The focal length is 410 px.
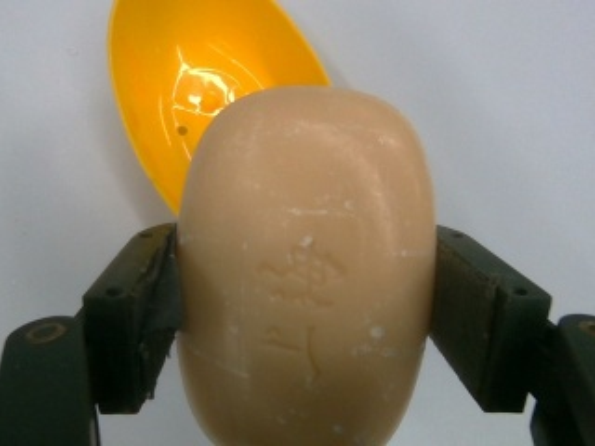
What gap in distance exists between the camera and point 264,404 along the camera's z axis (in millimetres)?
80

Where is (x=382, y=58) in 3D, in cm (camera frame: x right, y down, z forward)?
(4.4, -8.7, 21.8)

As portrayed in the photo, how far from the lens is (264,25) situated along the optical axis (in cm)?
17.3

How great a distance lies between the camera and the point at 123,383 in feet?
0.211

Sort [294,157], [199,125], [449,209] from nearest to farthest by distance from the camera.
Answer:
[294,157] < [199,125] < [449,209]

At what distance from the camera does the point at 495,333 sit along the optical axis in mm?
73

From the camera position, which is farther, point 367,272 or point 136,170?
point 136,170

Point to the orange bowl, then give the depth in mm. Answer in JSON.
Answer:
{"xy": [192, 84], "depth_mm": 171}

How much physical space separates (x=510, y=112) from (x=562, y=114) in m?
0.032

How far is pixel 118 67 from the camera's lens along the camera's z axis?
0.452 ft

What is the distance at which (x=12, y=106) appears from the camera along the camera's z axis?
0.581 ft

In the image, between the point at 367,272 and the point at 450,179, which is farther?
the point at 450,179

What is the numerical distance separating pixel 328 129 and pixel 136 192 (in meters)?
0.137

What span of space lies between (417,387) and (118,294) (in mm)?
186

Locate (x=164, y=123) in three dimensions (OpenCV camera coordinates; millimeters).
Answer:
(-55, -41, 161)

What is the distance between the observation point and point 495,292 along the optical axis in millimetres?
73

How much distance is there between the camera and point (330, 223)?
0.249 ft

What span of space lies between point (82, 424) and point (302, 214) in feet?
0.155
